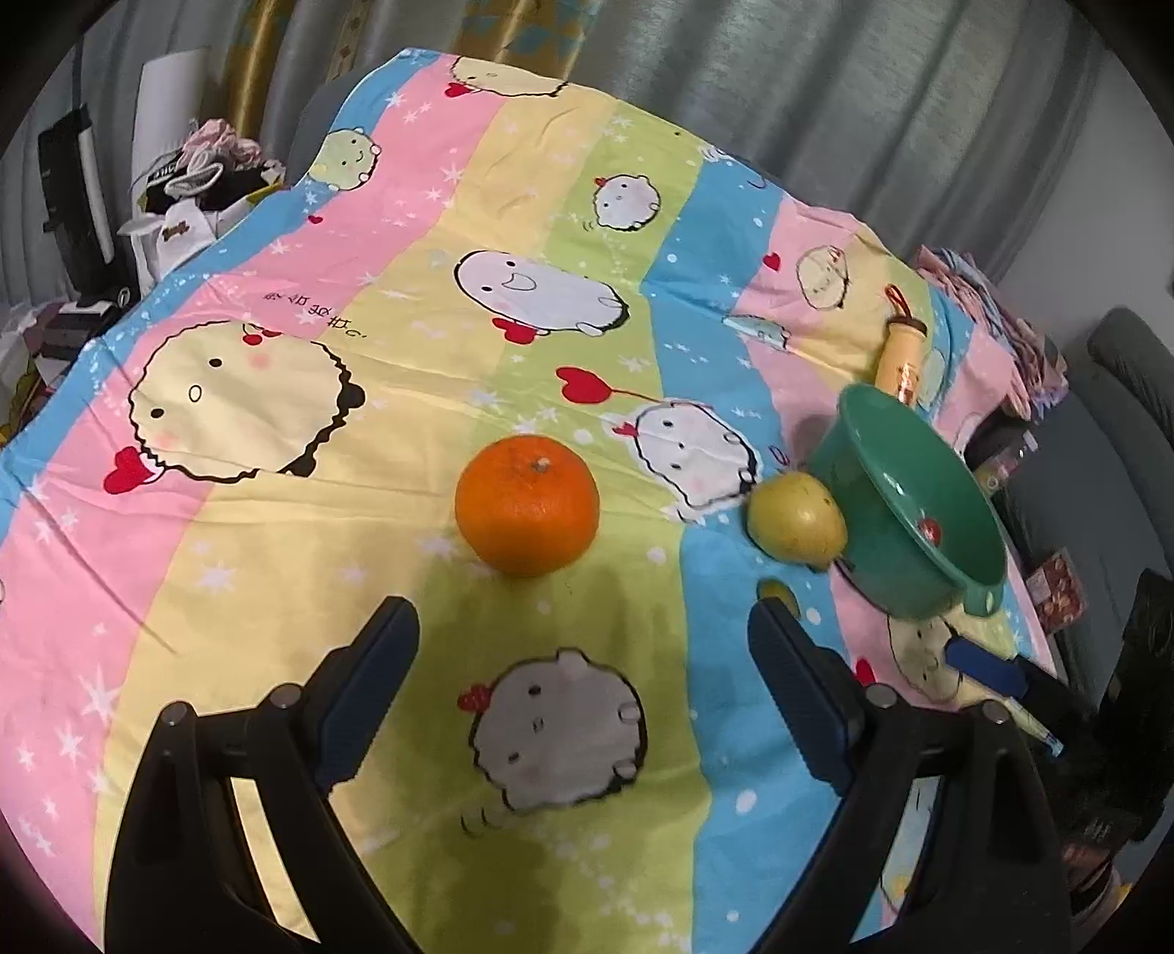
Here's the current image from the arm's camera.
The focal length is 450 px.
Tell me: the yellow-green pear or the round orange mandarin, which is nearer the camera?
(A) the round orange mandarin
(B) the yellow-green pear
A
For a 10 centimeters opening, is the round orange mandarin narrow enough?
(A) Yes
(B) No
A
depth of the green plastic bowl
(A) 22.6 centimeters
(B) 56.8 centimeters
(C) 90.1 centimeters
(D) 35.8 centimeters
D
